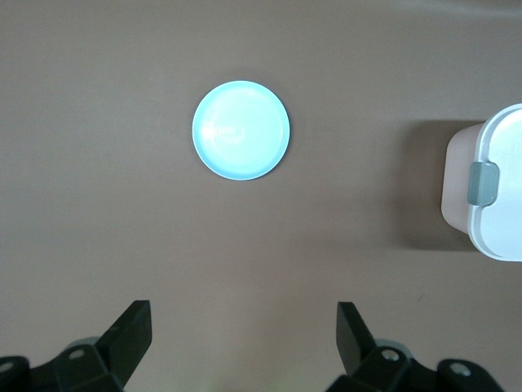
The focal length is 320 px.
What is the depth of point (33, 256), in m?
0.656
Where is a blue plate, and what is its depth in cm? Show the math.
Position in the image: (241, 124)
Endpoints: (241, 81), (241, 180)
Size in the image = 180 - 81 = 99 px
Actual size ~ 18.4 cm
Depth = focal length * actual size / size in the image = 320 * 18.4 / 99 = 59.5 cm
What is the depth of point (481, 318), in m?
0.658
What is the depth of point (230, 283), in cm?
65.7
